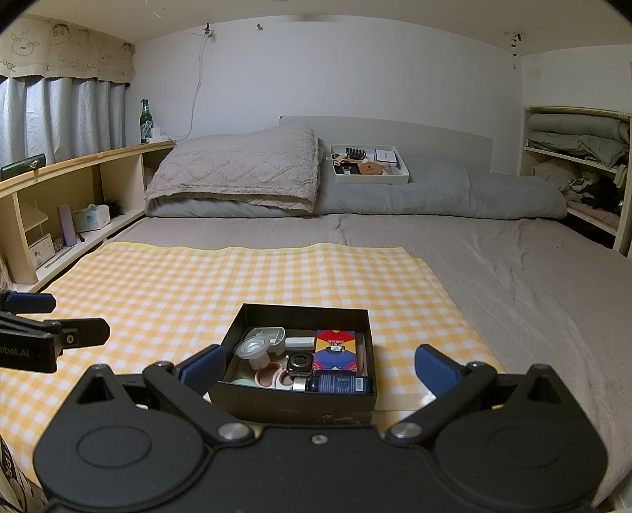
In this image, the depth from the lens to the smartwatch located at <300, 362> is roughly 0.41 meters.
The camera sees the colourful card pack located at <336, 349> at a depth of 0.42 meters.
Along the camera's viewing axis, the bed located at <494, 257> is 0.81 meters out.
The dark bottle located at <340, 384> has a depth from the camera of 0.33 meters.
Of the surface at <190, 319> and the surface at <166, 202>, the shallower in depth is the surface at <190, 319>.
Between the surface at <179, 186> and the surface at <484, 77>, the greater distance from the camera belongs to the surface at <484, 77>.
